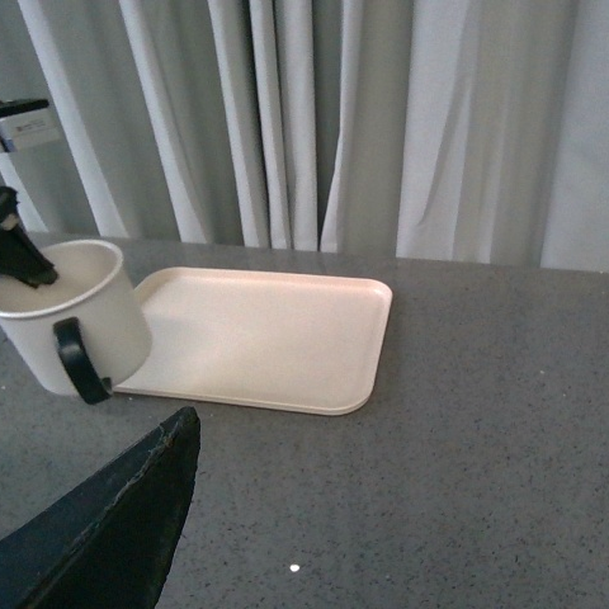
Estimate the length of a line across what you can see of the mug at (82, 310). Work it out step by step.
Physical span ≈ 10.2 cm
Opposite edges: (23, 358), (127, 276)
Span in the image = sqrt((127 - 23)^2 + (358 - 276)^2) = 132 px
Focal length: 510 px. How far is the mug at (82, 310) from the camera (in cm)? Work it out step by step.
Distance from the camera = focal length * physical span / span in the image = 510 * 10.2 / 132 = 39.4 cm
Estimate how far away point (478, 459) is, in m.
0.395
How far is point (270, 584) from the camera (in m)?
0.313
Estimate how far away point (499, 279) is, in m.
0.647
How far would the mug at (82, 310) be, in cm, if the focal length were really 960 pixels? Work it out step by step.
Distance from the camera = focal length * physical span / span in the image = 960 * 10.2 / 132 = 74.2 cm
